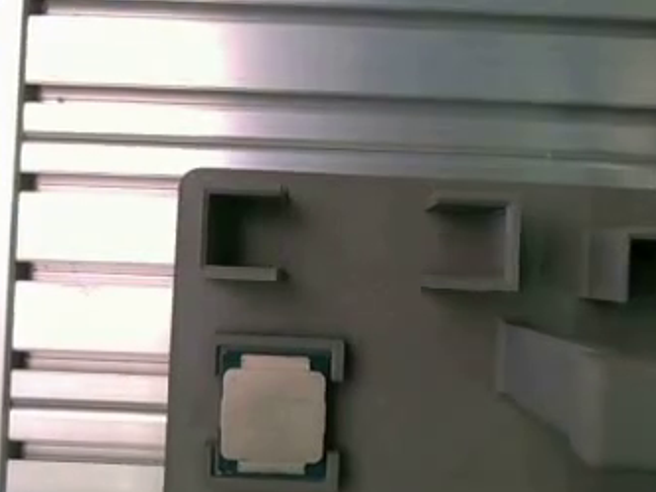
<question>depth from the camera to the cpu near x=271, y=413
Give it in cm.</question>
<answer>roughly 32.7 cm</answer>
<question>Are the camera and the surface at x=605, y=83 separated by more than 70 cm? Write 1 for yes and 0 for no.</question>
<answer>0</answer>
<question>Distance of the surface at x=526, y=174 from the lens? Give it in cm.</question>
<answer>roughly 35.2 cm</answer>
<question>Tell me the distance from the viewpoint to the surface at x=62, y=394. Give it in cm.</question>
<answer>roughly 34.9 cm</answer>
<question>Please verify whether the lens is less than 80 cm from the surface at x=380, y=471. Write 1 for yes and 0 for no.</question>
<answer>1</answer>
